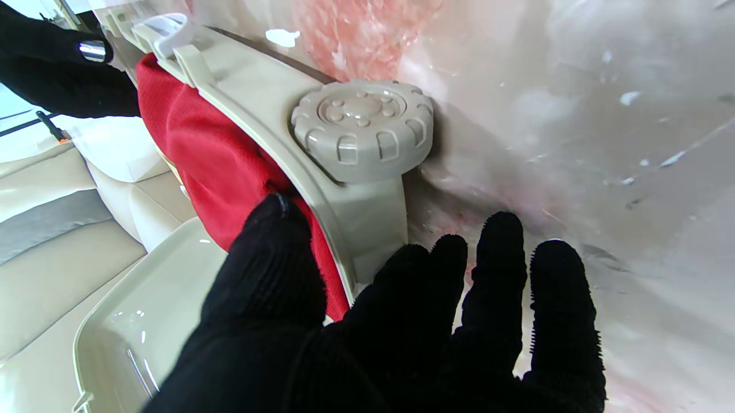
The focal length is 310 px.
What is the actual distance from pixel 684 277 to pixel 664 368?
0.176 feet

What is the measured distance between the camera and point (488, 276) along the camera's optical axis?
114 mm

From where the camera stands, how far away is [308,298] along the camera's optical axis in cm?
7.0

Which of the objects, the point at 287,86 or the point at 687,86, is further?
the point at 287,86

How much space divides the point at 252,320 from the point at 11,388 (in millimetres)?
601

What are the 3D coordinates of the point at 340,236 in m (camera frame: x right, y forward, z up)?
(-0.012, 0.120, -0.009)

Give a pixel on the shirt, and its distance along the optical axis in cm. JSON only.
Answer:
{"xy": [212, 155], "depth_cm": 15.8}

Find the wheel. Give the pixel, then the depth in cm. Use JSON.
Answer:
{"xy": [362, 129], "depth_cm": 11.0}

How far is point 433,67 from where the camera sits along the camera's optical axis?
0.126 meters

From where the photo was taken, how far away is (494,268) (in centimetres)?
11.4

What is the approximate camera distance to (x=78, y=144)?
0.723 metres

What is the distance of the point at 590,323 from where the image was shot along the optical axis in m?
0.098

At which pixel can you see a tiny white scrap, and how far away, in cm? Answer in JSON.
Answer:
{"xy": [281, 38], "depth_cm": 19.1}

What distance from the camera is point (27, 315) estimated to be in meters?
0.474

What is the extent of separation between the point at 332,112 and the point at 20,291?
2.305 ft

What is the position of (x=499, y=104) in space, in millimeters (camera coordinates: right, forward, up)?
(47, 115, 39)

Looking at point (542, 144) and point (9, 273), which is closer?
point (542, 144)

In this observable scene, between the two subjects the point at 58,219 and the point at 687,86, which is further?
the point at 58,219

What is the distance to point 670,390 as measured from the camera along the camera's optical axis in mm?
132
